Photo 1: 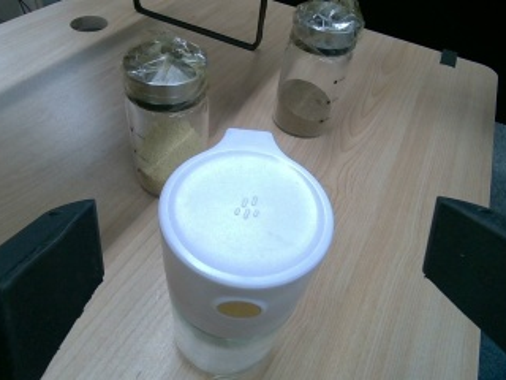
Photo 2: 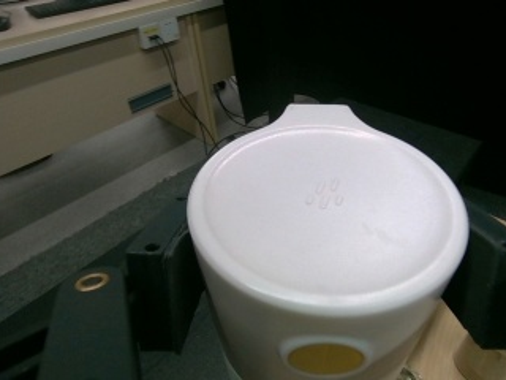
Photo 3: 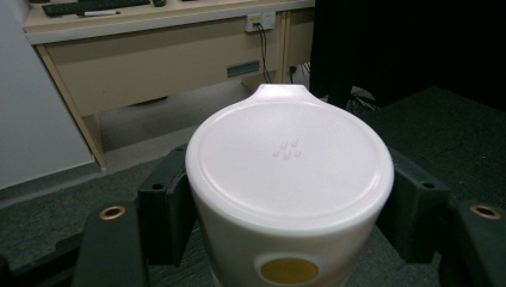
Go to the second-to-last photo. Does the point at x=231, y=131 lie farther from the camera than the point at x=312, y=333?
yep
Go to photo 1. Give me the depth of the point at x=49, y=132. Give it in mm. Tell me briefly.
Depth: 406 mm.
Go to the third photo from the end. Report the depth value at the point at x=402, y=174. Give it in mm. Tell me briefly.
442 mm, roughly.
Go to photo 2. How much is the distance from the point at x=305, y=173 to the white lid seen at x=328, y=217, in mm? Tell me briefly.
Somewhere around 14 mm.
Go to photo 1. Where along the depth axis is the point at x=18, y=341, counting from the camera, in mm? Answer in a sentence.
It's roughly 58 mm from the lens.
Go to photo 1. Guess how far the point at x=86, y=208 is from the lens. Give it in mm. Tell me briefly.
81 mm or so.
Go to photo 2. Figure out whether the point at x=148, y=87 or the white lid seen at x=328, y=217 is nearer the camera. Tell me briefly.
Should be the white lid seen at x=328, y=217.
